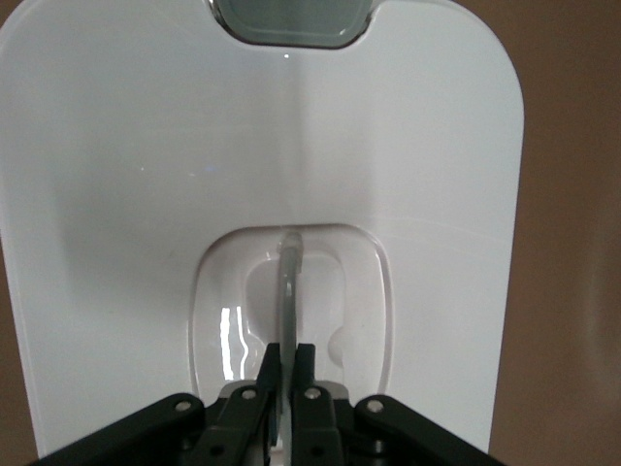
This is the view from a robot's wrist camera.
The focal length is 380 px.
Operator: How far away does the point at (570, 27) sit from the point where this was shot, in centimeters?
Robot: 40.4
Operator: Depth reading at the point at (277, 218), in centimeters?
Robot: 16.7
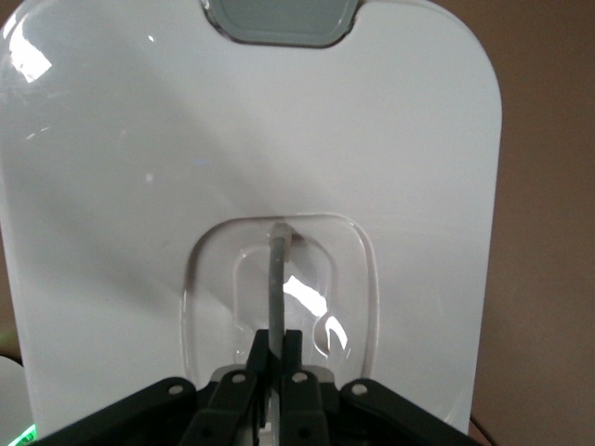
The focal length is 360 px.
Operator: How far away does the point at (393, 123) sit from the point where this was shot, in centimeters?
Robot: 16.6
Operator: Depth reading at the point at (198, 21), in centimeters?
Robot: 14.3
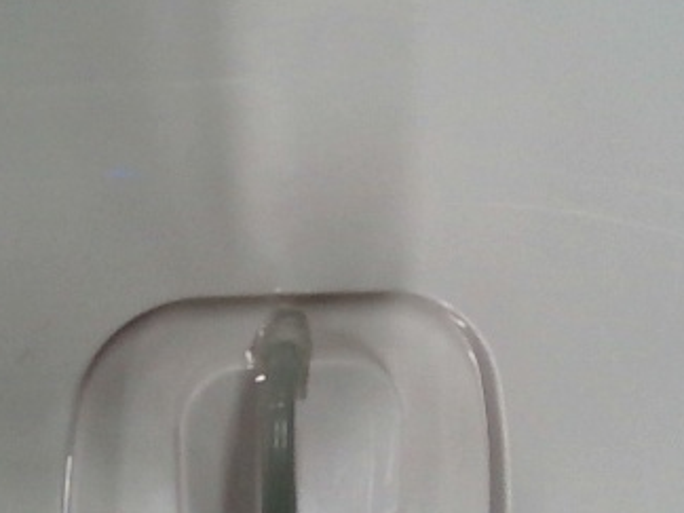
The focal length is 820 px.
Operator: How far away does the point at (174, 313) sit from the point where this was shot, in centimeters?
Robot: 19.0
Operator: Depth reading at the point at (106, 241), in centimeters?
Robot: 18.3
